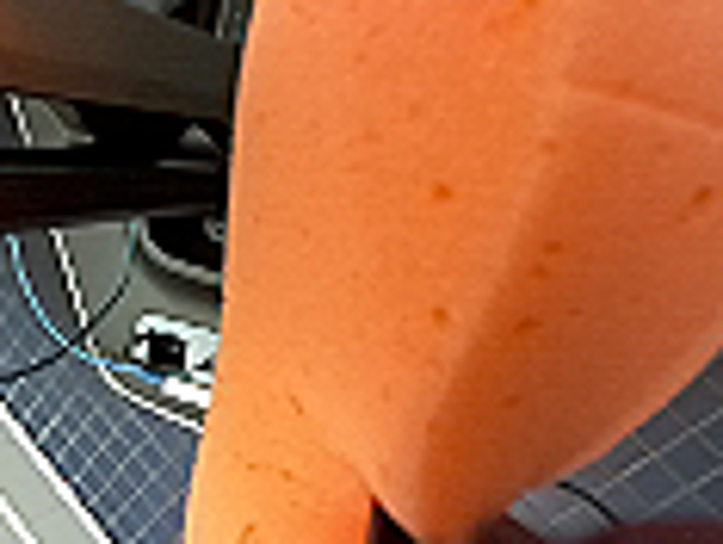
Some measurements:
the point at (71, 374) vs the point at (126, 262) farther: point at (71, 374)
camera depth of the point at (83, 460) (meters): 0.981
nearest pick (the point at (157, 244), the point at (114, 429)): point at (157, 244)
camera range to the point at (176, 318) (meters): 0.469
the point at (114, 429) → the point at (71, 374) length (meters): 0.130
